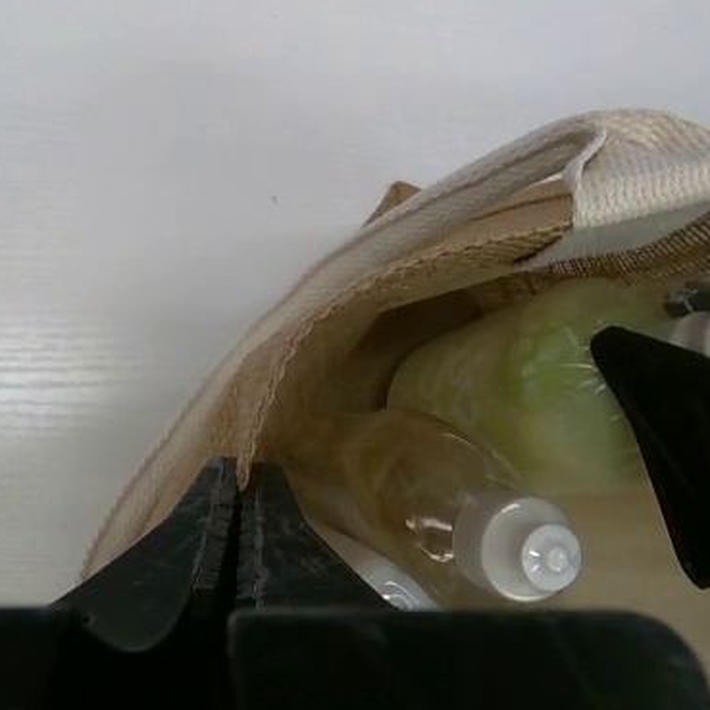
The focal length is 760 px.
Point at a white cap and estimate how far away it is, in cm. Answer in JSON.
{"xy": [512, 543], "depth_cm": 21.0}
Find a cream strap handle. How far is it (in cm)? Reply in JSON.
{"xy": [641, 174], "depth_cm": 13.2}
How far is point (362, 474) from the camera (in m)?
0.25
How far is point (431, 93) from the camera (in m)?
0.40
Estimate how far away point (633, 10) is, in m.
0.43
